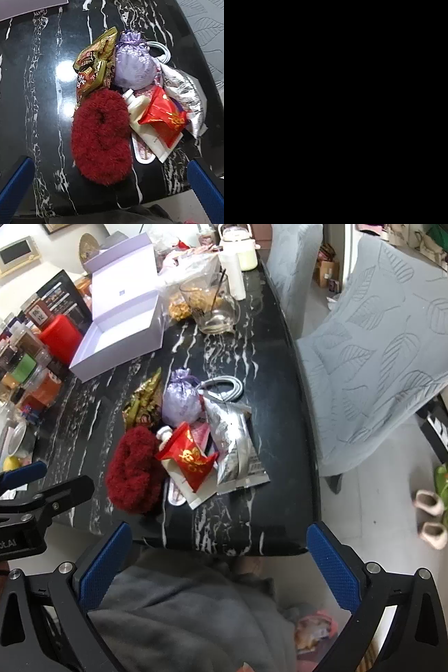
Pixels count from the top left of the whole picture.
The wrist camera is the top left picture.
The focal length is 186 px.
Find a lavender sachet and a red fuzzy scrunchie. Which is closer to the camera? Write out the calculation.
Lavender sachet: pixel (134, 68), depth ≈ 23.5 cm
Red fuzzy scrunchie: pixel (99, 137), depth ≈ 20.0 cm
Compare the depths: 20.0 < 23.5
Answer: red fuzzy scrunchie
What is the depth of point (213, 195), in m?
0.07
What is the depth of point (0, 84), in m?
0.25
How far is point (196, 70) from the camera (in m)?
0.30
